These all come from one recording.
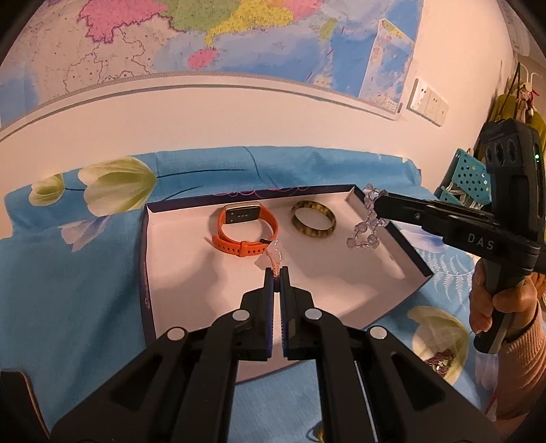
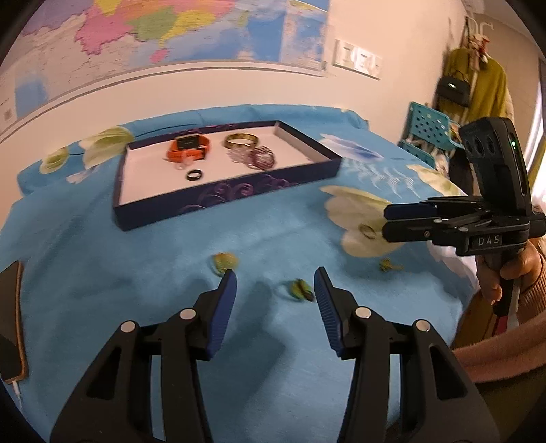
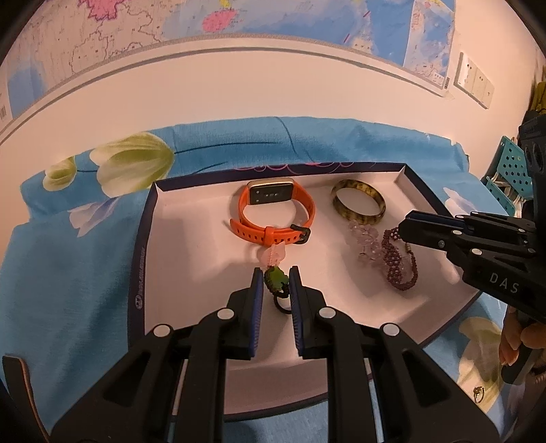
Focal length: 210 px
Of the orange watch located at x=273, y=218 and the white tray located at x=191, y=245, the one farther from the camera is the orange watch.
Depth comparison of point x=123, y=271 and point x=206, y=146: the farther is point x=206, y=146.
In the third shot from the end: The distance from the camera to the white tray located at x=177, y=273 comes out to 17.8 cm.
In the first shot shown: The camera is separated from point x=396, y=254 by 25.1 cm.
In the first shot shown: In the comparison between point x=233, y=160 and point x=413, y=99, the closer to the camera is point x=233, y=160.
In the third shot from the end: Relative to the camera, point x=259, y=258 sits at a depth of 20.2 cm.
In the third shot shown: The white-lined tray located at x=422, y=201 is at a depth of 21.1 cm.
